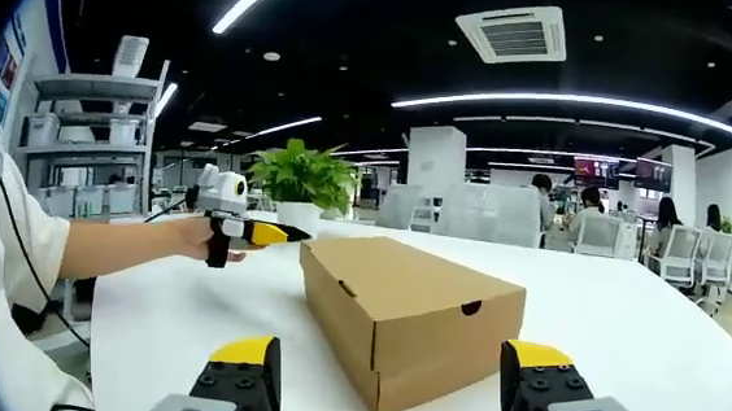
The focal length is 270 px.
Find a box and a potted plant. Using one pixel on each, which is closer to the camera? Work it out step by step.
Box: at (415, 324), depth ≈ 18.0 cm
Potted plant: at (309, 182), depth ≈ 82.0 cm
Comparison: 18.0 < 82.0
Answer: box
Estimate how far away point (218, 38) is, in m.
2.247
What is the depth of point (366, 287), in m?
0.226
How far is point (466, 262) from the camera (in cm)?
72.3
